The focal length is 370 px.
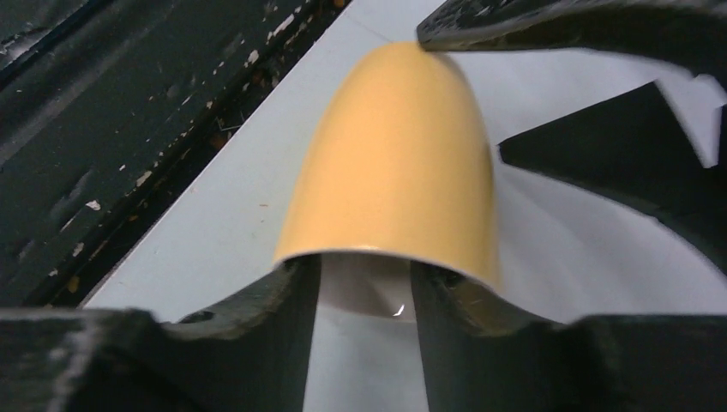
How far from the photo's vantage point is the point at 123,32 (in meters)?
0.15

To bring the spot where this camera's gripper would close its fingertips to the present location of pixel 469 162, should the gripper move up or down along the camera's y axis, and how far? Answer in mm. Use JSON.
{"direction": "up", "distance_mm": 33}

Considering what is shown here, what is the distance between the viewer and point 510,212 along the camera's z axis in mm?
234

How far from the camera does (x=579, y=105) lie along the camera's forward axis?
27.2 cm

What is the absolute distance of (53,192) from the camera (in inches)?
5.57

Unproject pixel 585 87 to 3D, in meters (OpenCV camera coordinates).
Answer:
(0.166, -0.091, 0.276)

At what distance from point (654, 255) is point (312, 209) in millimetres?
299

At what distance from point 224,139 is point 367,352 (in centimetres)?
12.6

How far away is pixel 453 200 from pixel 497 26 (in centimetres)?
5.7

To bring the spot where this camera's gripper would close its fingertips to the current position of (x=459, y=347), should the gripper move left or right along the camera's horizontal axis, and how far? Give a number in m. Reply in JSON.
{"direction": "right", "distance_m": 0.020}

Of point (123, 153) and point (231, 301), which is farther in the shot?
point (123, 153)

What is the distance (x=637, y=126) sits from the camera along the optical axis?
0.552 feet

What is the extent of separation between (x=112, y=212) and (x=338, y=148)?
9.8 centimetres

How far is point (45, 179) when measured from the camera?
14.1cm

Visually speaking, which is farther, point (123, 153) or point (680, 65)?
point (123, 153)

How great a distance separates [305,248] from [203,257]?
73 millimetres

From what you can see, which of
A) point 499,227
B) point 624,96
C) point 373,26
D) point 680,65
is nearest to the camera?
point 680,65

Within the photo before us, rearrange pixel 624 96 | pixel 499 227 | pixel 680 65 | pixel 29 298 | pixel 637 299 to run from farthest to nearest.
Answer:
pixel 637 299, pixel 499 227, pixel 624 96, pixel 29 298, pixel 680 65

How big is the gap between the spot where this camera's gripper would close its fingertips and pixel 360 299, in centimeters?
4.3

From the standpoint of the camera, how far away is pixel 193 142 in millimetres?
166

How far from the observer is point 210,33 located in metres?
0.17

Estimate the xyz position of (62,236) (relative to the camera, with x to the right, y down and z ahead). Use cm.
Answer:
(-11.8, 1.1, 14.1)

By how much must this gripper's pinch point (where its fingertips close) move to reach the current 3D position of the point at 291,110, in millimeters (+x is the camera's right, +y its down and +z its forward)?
(-37, -66, 35)

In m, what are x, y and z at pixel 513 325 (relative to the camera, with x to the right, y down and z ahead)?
(0.027, 0.022, 0.067)

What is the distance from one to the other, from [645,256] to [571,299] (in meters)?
0.09

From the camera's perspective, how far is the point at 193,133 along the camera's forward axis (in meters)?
0.17

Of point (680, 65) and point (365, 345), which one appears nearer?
point (680, 65)
